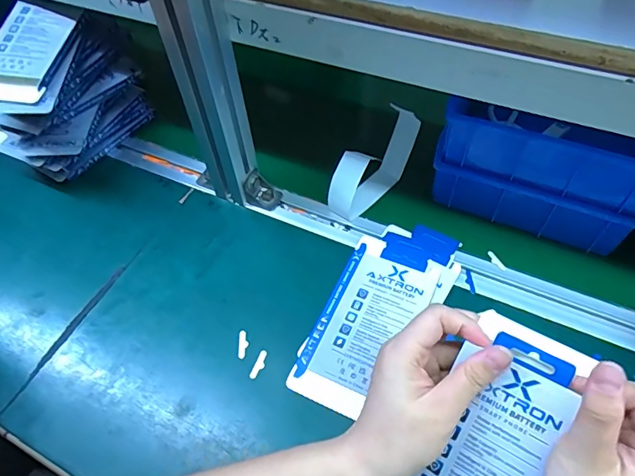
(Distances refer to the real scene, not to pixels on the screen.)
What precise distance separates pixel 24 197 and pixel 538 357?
0.587 m

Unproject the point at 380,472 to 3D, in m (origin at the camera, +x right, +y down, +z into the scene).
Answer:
(0.039, 0.145, 0.280)

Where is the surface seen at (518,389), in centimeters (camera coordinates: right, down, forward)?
(12.5, 9.5, 28.2)

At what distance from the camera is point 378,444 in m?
0.279

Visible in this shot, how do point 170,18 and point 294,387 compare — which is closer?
point 170,18

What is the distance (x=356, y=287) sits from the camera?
0.440 meters

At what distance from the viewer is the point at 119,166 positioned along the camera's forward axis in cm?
57.3

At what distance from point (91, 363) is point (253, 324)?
153mm

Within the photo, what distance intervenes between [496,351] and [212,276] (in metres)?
0.287

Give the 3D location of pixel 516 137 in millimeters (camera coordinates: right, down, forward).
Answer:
(181, -92, 412)

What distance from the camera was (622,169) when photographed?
382 mm

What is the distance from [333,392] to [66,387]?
0.773 feet

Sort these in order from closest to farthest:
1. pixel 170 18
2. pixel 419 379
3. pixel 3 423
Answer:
1. pixel 419 379
2. pixel 170 18
3. pixel 3 423

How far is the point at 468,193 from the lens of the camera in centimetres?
46.5

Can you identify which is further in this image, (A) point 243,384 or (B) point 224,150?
(B) point 224,150

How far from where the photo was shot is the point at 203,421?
0.381 meters

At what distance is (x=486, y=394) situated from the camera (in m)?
0.288

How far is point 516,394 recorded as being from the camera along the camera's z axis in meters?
0.282

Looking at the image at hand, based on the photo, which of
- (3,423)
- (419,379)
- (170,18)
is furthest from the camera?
(3,423)

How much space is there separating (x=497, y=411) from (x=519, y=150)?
0.794 feet

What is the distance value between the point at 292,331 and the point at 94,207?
0.955ft

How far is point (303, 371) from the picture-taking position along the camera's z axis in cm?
39.8

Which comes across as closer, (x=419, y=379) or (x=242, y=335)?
(x=419, y=379)
